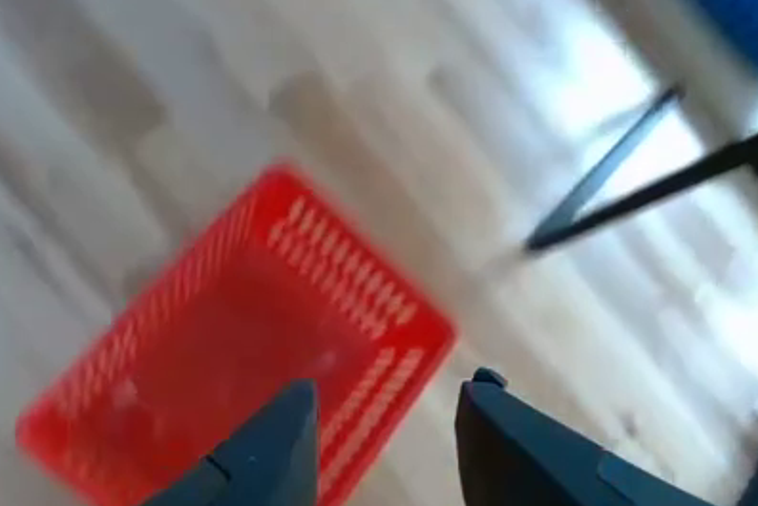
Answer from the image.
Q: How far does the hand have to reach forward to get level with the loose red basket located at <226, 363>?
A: Approximately 6.6 inches.
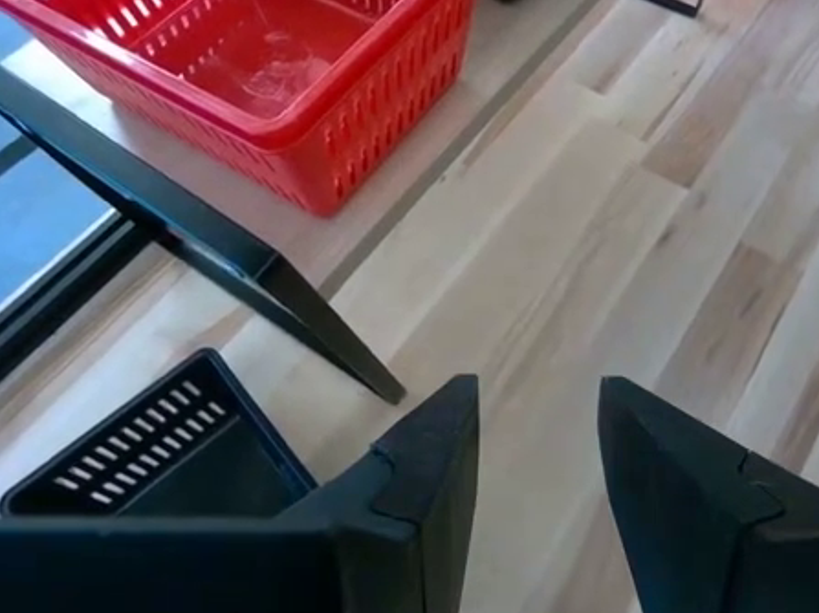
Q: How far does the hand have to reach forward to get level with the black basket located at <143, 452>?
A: Approximately 6.4 inches.
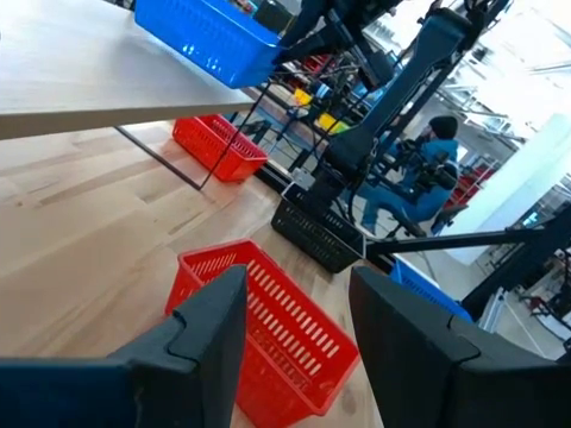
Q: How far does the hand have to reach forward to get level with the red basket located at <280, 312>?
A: Approximately 8.8 inches.
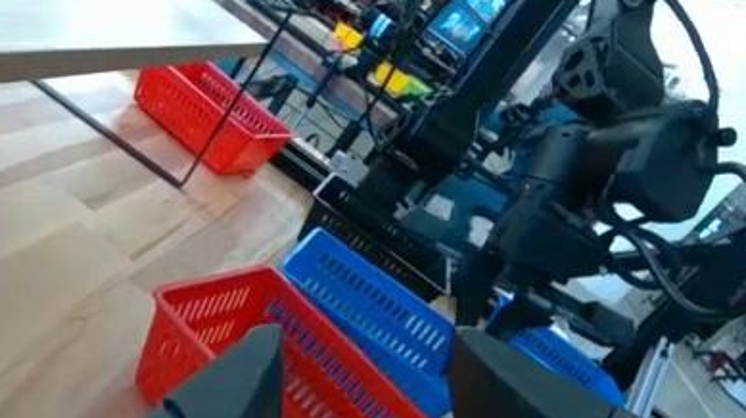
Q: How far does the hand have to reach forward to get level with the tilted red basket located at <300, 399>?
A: Approximately 9.0 inches.
